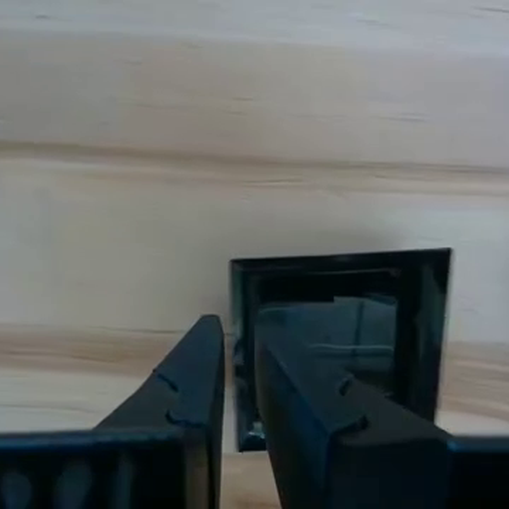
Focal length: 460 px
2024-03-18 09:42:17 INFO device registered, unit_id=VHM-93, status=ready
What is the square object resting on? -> It is resting on a wooden surface.
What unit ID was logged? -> The logged unit ID is VHM-93.
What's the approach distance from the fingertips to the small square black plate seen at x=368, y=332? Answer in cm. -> About 2.3 cm
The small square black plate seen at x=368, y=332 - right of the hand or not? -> Yes
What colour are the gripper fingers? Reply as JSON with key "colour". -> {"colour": "black"}
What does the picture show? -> A gripper's two dark fingers are above a shiny, square black object on a pale wooden surface.
